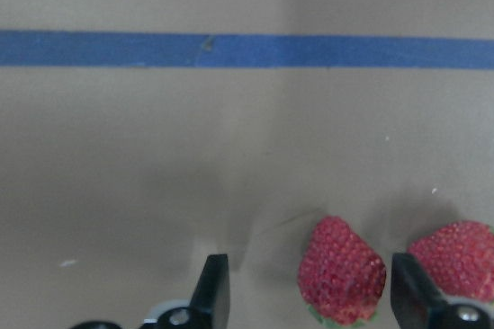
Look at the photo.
The fingertips will meet the blue tape at 8,47 after a gripper-frame move of 0.086m to the left, 0.081m up and 0.029m back.
